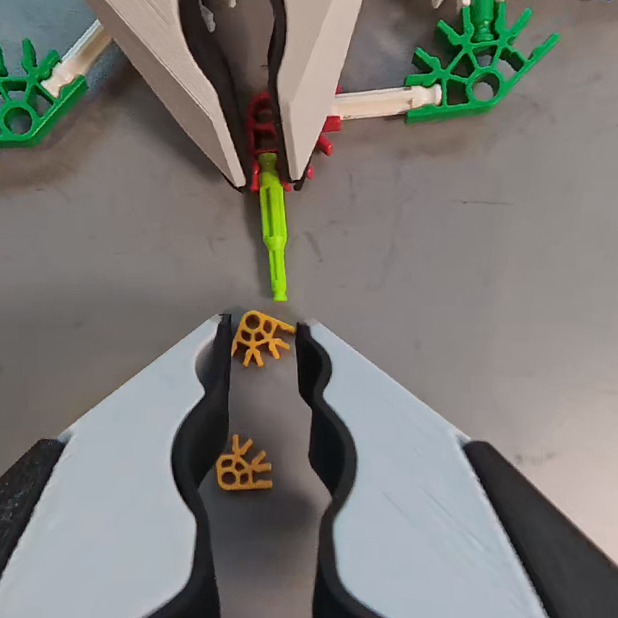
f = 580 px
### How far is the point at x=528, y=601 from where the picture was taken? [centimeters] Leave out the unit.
6.8

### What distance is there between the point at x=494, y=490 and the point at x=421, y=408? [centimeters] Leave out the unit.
2.2

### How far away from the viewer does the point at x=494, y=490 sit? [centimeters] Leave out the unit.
8.6

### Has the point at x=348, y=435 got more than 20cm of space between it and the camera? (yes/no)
no

